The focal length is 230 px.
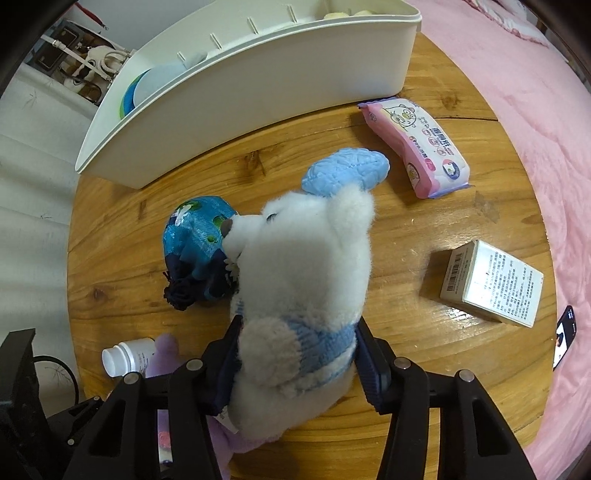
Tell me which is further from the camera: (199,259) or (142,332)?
(142,332)

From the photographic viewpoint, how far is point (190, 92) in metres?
0.104

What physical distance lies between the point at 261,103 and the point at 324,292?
0.463ft

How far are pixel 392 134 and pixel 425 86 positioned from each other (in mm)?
101

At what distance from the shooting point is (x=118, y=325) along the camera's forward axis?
0.629 feet

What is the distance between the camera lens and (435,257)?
0.126 meters

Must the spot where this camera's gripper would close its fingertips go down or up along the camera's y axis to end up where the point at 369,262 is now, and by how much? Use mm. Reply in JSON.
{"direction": "up", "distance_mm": 36}

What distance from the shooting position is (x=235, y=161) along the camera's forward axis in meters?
0.171

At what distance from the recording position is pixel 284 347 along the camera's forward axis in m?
0.078

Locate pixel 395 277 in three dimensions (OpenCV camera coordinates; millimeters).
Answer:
(59, 10, 131)

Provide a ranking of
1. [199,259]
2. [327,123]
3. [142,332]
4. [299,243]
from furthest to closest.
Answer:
[142,332] → [327,123] → [199,259] → [299,243]

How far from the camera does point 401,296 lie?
12.9cm

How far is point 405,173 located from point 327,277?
10.6 centimetres

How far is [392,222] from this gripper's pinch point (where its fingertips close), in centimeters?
8.5

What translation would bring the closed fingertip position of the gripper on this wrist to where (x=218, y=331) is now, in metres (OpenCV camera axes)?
(-0.060, 0.016, 0.028)

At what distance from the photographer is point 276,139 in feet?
0.537

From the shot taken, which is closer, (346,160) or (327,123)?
(346,160)

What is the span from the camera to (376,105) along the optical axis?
119 mm

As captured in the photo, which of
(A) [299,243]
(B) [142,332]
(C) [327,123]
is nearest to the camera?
(A) [299,243]

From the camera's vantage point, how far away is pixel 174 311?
0.556ft

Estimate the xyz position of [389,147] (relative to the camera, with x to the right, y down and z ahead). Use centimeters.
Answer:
(6.5, -8.1, 14.0)

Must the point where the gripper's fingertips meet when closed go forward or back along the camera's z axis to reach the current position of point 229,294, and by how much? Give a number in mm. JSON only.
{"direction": "forward", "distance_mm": 28}

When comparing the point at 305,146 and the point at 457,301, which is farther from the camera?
the point at 305,146

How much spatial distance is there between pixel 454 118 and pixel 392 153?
7.8 cm

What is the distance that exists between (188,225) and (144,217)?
0.369 feet

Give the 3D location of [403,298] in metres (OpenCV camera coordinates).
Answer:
(0.065, 0.023, 0.128)

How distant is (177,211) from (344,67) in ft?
0.493
